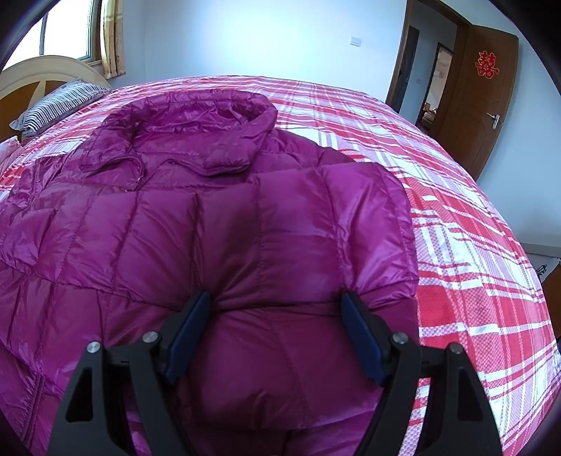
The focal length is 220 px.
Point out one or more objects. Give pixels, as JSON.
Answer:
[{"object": "open brown door", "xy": [487, 101]}, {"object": "red-and-white plaid bed cover", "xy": [473, 217]}, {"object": "striped pillow", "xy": [60, 105]}]

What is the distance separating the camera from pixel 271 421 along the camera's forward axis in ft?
0.208

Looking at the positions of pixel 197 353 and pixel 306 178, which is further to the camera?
pixel 306 178

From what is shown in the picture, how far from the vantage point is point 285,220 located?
11.5cm

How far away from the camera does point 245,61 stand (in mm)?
1447

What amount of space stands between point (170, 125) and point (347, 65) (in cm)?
202.9

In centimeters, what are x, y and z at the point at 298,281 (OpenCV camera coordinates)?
(1.2, 2.0, 10.2)

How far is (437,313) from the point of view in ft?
0.373

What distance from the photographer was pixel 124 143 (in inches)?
7.43

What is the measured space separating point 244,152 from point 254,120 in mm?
45

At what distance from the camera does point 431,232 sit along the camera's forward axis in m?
0.166

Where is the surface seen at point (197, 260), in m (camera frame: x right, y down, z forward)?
(-0.042, 0.011, 0.111)

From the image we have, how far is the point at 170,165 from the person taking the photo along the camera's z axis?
0.573ft

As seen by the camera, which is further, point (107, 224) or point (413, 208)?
point (413, 208)

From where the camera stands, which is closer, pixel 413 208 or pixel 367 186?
pixel 367 186

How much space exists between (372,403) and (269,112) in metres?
0.230

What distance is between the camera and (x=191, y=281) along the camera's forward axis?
106mm
